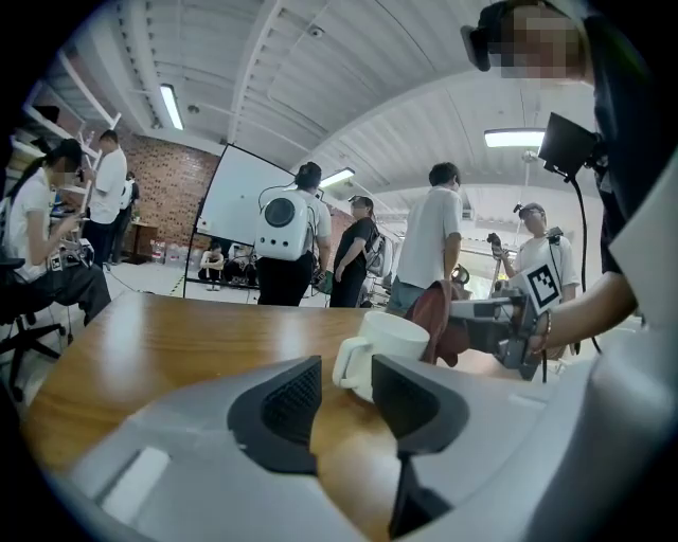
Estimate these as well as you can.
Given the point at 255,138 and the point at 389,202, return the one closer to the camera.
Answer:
the point at 255,138
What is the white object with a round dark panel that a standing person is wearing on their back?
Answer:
A backpack
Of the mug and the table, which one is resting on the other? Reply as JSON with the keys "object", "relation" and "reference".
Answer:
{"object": "mug", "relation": "on", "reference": "table"}
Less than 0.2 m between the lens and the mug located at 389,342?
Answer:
yes
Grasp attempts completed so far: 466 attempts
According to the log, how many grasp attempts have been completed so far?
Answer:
So far, 466 grasp attempts have been completed.
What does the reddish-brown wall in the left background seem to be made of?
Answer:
Brick
